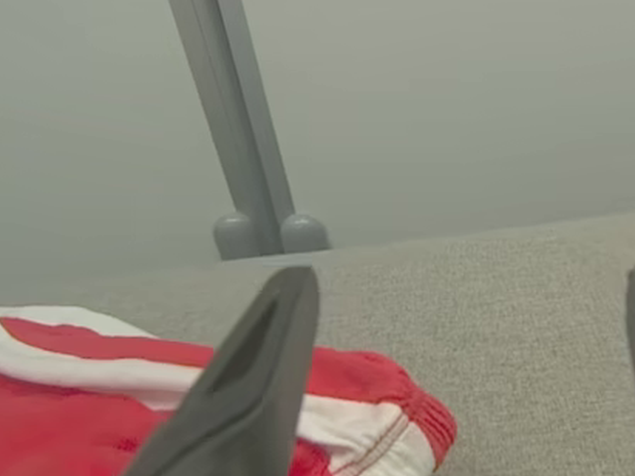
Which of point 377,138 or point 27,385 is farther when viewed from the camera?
point 377,138

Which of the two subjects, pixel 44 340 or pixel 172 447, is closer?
pixel 172 447

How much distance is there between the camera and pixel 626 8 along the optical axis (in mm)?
558

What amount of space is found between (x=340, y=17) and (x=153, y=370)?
412mm

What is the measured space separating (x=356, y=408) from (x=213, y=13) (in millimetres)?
509

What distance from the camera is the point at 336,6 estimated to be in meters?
0.60

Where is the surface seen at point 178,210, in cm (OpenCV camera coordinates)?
(-12.6, -2.5, 73.6)

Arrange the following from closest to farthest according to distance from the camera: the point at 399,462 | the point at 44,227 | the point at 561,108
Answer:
the point at 399,462 → the point at 561,108 → the point at 44,227

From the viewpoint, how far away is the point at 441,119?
2.073 feet

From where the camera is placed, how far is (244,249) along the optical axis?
2.423ft

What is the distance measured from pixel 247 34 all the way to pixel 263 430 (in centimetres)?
57.3

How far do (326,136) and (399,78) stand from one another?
0.271 feet

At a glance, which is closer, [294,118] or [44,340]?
[44,340]

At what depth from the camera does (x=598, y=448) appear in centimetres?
21.8

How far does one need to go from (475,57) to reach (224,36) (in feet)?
0.68

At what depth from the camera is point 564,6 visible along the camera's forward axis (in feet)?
1.86

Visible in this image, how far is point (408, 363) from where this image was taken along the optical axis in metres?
0.28

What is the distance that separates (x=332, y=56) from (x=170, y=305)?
12.68 inches

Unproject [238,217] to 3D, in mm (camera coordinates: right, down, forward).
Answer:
(-72, -19, 727)

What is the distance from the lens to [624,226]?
1.124ft

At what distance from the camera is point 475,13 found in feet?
1.91

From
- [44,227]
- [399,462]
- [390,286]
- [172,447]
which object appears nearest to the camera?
[172,447]

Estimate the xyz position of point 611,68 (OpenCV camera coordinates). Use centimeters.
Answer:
(23.4, -13.7, 58.4)
